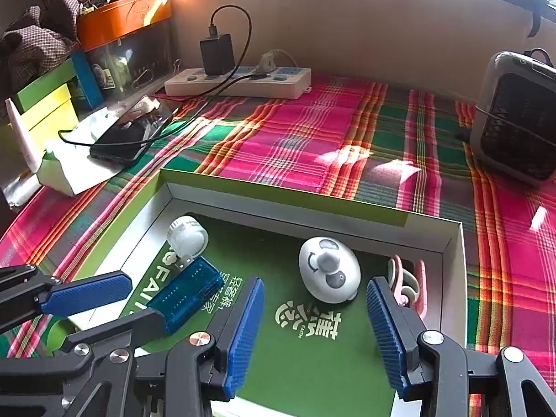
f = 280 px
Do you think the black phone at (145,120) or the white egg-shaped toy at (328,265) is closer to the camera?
the white egg-shaped toy

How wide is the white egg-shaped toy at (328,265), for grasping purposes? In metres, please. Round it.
0.04 metres

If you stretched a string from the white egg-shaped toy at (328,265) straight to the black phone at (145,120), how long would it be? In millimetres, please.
329 millimetres

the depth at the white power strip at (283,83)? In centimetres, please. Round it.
36 centimetres

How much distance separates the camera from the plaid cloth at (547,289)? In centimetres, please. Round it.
16 centimetres

